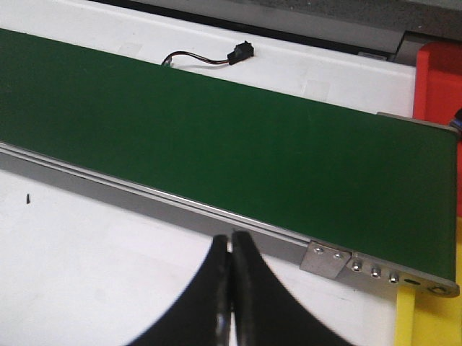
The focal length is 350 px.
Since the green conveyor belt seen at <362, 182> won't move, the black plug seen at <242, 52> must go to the right in the image to meet it.
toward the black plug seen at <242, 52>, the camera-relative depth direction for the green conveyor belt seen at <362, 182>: farther
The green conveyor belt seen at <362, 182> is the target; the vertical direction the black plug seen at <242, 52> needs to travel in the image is down.
